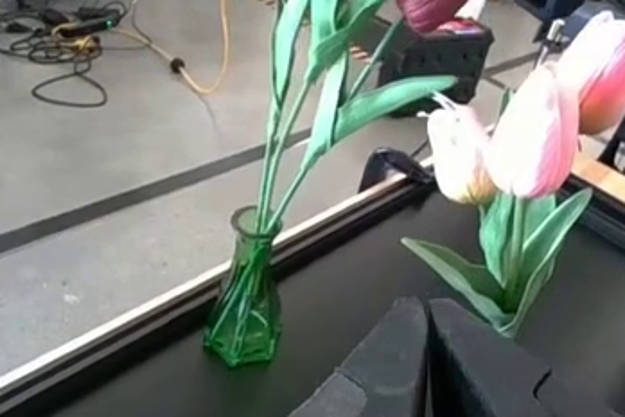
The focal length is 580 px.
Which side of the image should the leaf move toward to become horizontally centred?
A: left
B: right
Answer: A
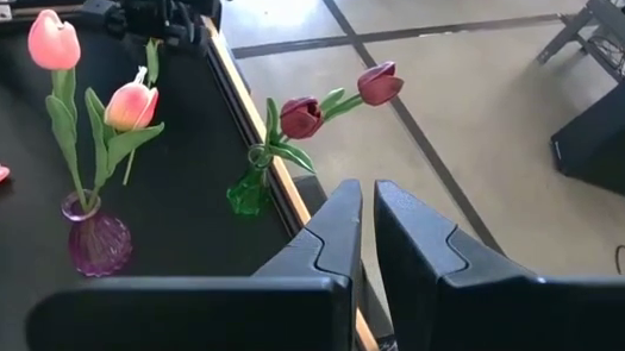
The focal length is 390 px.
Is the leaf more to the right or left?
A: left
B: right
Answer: A
